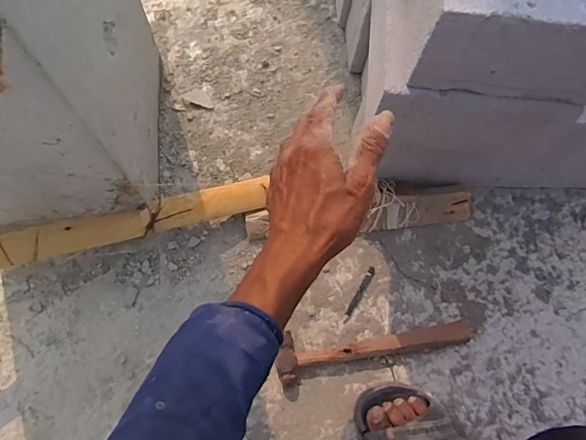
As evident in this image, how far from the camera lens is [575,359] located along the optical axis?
0.669 meters

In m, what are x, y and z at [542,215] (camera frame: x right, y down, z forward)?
(0.412, -0.008, 0.740)

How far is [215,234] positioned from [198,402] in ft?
1.493

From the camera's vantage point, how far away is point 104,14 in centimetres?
49.6

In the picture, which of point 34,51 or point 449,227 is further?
point 449,227

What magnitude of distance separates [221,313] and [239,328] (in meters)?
0.019

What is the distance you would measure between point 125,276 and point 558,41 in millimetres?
602

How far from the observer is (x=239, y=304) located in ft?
0.939

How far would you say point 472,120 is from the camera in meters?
0.478

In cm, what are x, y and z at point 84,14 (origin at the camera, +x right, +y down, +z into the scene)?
(-19.9, -19.6, 42.7)

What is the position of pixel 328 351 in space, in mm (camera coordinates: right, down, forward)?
(50, 186, 634)

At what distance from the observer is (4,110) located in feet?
1.253

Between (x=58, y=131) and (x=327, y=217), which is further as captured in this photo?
(x=58, y=131)

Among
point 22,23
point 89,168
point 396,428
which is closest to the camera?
point 22,23

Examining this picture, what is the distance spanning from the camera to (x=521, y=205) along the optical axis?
29.22 inches

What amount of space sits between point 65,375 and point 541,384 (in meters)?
0.685

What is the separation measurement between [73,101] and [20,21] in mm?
88

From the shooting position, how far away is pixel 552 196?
2.473 ft

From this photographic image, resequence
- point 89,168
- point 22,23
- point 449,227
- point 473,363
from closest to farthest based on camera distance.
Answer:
point 22,23 → point 89,168 → point 473,363 → point 449,227

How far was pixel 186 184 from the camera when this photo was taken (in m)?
0.715

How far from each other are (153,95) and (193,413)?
22.28 inches

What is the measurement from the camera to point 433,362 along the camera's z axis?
25.85 inches
